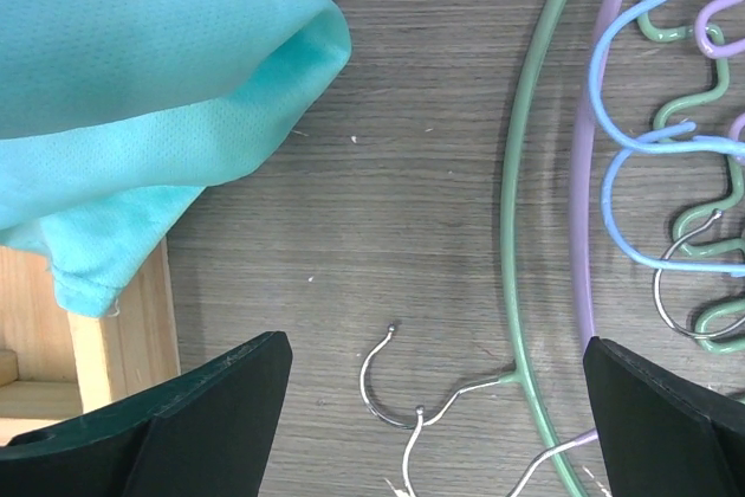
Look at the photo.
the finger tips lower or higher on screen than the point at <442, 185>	Lower
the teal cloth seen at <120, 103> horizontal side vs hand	Left
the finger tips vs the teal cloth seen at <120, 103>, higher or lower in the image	Lower
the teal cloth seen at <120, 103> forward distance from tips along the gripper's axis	0.012 m
